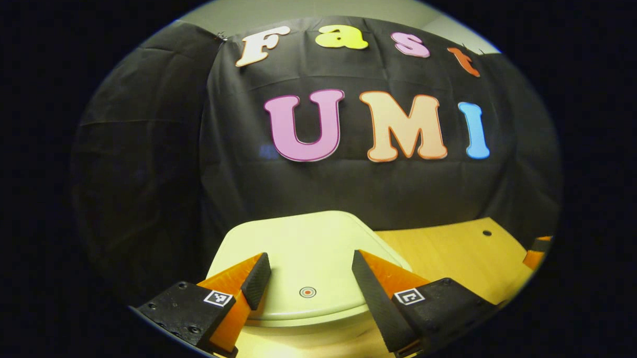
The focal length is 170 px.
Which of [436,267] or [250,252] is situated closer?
[250,252]

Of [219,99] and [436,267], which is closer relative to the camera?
[436,267]

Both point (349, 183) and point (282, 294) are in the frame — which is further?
point (349, 183)

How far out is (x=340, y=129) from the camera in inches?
22.48

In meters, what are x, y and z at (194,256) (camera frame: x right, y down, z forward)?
(-0.547, 0.386, 0.511)

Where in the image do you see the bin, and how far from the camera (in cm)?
(303, 255), 17.0 cm

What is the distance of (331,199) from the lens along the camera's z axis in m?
0.637

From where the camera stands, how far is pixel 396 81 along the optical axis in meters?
0.512

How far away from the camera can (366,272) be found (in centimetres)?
10.7

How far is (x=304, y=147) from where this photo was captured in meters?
0.600

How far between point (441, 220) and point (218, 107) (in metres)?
1.196

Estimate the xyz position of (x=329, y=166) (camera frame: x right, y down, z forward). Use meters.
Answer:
(0.039, -0.051, 0.606)

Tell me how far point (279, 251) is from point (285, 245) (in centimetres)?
1.5

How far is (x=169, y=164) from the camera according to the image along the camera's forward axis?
0.437m

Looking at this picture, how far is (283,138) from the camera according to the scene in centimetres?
60.2

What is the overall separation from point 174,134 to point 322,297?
2.376ft

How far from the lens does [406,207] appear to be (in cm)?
61.4

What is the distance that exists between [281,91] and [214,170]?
19.12 inches
